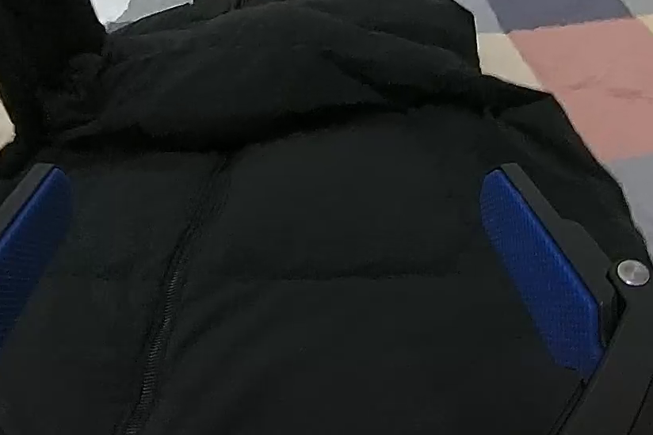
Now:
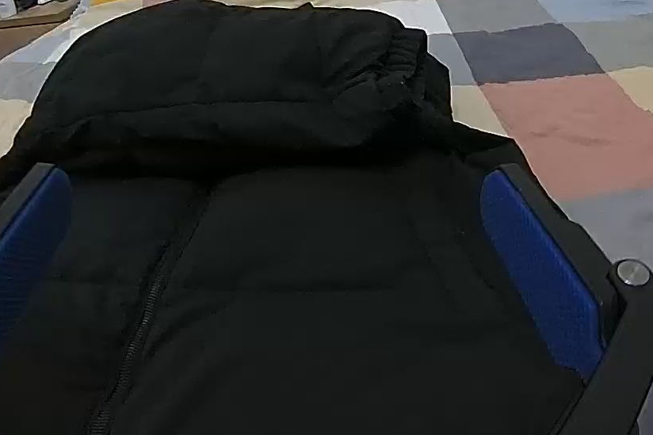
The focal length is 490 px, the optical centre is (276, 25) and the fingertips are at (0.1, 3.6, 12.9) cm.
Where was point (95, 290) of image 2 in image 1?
[114, 285]
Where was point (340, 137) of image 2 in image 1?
[367, 100]
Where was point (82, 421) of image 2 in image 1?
[110, 434]
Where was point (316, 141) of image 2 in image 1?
[342, 105]
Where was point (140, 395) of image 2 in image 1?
[171, 403]
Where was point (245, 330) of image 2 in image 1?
[281, 323]
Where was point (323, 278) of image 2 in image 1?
[362, 259]
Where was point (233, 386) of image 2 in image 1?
[272, 388]
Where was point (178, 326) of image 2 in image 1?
[209, 322]
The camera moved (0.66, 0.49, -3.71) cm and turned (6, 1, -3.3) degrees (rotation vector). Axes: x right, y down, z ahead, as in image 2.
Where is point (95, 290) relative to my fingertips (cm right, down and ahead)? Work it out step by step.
Match in image 1: (114, 285)
Lens distortion: too large to triangulate
Depth by eye ≈ 28.5 cm
Right of the camera ≈ -12.5 cm
Down from the camera ≈ 18.3 cm
Offset = (right, down, depth) - fingertips = (-12.5, 18.3, 28.5) - (0.1, 3.6, 12.9) = (-12.6, 14.7, 15.6) cm
Would the fingertips close on that exact spot? no
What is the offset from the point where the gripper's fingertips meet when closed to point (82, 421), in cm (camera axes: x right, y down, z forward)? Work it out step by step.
Match in image 1: (110, 434)
Lens distortion: too large to triangulate
Depth by eye ≈ 18.6 cm
Right of the camera ≈ -10.7 cm
Down from the camera ≈ 21.8 cm
Offset = (right, down, depth) - fingertips = (-10.7, 21.8, 18.6) - (0.1, 3.6, 12.9) = (-10.8, 18.2, 5.7) cm
Would the fingertips close on that exact spot? no
